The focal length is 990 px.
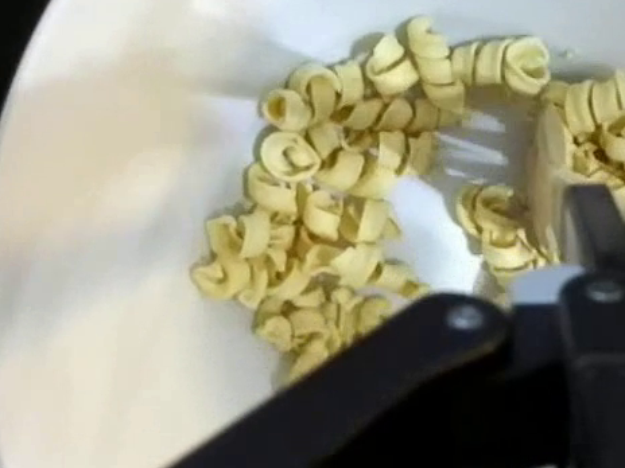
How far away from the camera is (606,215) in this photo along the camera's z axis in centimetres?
14.8

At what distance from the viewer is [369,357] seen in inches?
4.51

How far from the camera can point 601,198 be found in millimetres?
154

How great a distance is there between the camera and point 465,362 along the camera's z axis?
0.371ft

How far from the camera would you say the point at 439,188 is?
1.219ft

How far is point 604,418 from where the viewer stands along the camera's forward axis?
93mm
